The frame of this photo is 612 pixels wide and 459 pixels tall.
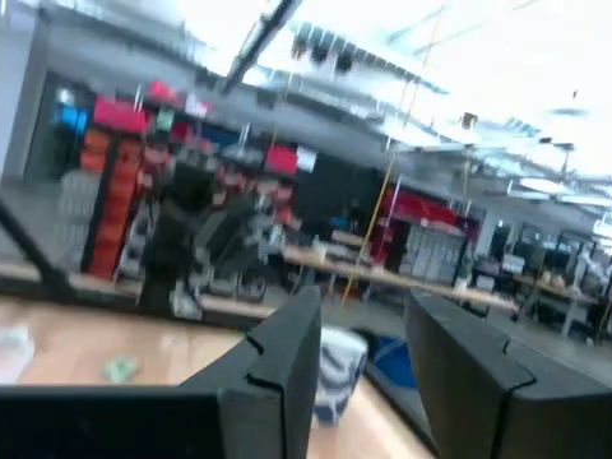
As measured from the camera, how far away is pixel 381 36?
426.7 cm

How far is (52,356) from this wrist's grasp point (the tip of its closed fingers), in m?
0.552

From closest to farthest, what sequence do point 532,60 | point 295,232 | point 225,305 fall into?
point 225,305 → point 295,232 → point 532,60

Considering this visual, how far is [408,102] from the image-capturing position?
15.761ft

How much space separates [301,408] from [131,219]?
8.369ft

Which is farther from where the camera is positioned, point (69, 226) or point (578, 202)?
point (578, 202)

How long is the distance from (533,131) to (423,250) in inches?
122.65

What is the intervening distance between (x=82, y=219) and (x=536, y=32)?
3975 millimetres

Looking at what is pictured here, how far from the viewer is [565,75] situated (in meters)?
3.981

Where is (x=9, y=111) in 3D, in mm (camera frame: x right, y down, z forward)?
(-2951, -1175, 4179)

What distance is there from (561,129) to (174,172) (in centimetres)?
538.0

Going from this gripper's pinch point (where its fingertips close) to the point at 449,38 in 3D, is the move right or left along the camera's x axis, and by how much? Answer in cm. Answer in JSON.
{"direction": "right", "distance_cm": 141.9}

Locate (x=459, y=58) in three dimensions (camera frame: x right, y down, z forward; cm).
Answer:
(161.3, -179.7, 424.0)

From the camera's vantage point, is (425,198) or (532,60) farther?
(425,198)

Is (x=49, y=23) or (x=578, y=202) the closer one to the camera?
(x=49, y=23)

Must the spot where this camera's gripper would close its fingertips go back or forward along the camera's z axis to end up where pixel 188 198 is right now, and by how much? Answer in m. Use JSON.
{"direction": "forward", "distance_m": 0.514}

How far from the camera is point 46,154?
430.6cm

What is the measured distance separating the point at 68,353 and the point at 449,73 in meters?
4.747

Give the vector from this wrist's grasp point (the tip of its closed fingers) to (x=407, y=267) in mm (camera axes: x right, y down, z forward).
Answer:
(703, 247, 2768)

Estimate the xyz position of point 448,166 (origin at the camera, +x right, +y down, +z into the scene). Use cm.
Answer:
(182.1, -80.6, 518.8)

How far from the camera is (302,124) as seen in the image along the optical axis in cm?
474.6

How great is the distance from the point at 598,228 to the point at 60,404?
644.6 centimetres

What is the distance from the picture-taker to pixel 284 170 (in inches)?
101.70

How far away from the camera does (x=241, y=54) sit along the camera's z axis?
435.9 cm

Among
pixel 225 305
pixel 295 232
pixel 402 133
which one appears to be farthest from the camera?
pixel 402 133

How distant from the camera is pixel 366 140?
192.21 inches

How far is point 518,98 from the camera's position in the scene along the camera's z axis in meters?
4.497
